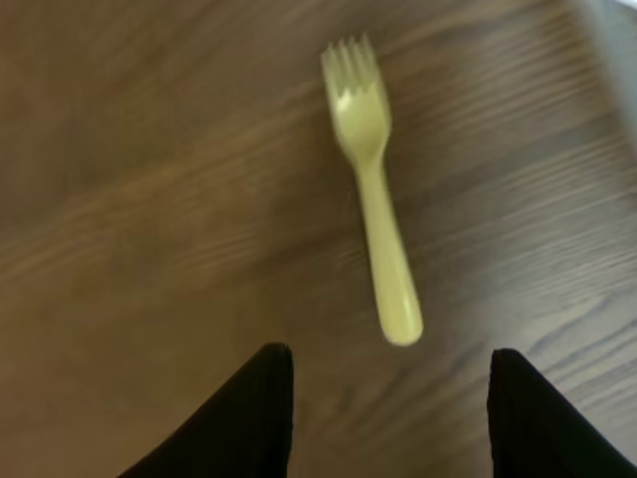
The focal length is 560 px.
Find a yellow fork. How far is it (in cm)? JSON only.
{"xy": [352, 84], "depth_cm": 26.2}
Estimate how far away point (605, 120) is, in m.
0.260
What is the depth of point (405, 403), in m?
0.318
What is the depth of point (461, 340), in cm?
30.2
